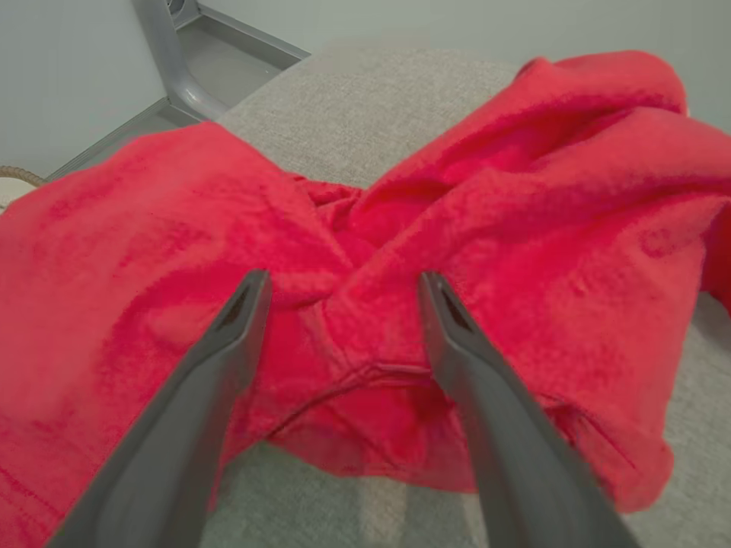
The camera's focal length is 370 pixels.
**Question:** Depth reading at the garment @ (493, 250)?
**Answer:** 115 millimetres.

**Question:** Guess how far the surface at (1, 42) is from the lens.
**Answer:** It's 322 millimetres away.

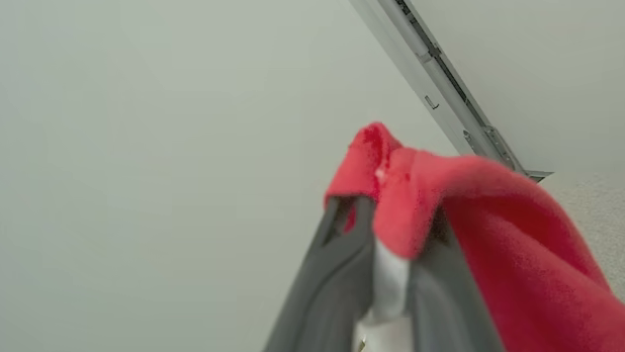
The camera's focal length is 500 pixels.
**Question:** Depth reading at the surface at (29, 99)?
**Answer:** 702 millimetres.

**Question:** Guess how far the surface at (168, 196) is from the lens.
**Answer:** It's 761 millimetres away.

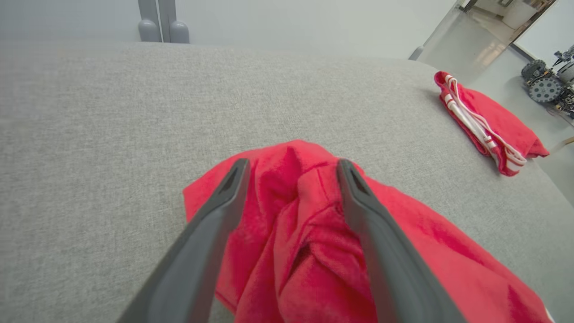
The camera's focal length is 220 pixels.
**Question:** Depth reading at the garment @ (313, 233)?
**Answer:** 94 millimetres.

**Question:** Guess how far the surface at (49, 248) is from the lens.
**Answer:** It's 114 millimetres away.

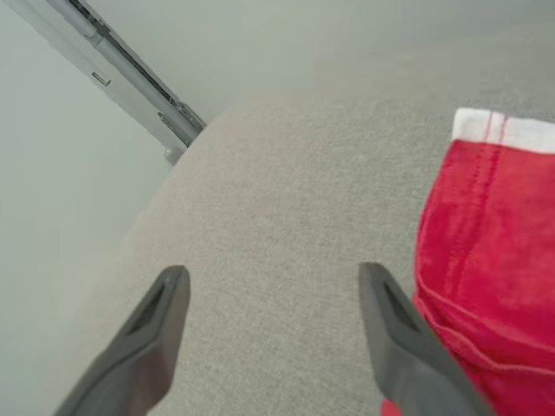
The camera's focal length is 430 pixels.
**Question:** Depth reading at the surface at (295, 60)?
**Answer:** 899 millimetres.

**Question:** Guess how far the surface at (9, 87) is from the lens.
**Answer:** It's 790 millimetres away.

